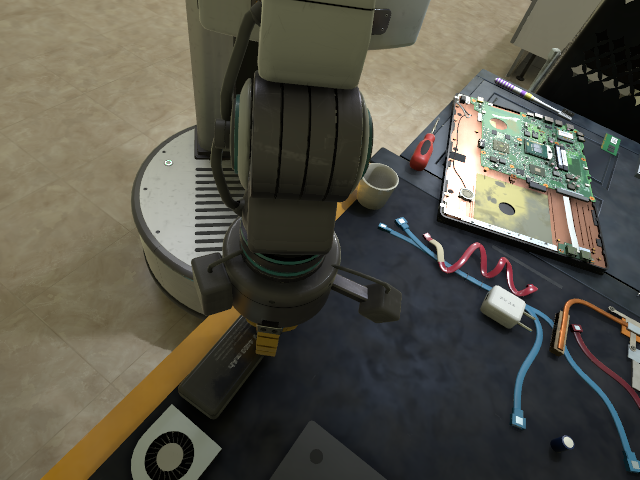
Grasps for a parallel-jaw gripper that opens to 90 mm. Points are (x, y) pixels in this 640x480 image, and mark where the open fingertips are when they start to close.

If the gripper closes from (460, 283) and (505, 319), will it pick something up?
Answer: No

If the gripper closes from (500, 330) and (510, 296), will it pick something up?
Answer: Yes

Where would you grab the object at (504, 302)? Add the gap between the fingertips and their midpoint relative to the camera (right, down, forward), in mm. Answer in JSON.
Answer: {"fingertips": [[475, 293], [537, 333]], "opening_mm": 84, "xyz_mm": [232, 91, 503]}

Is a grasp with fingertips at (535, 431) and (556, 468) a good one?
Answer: No

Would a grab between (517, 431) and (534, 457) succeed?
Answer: No

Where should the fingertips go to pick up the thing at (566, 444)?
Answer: [[549, 427], [568, 463]]

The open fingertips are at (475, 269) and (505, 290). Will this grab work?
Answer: No

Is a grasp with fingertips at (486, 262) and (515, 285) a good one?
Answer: Yes

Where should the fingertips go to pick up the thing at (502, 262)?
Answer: [[483, 266], [518, 279]]

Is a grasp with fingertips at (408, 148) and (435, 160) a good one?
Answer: Yes

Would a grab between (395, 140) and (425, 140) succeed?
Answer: No

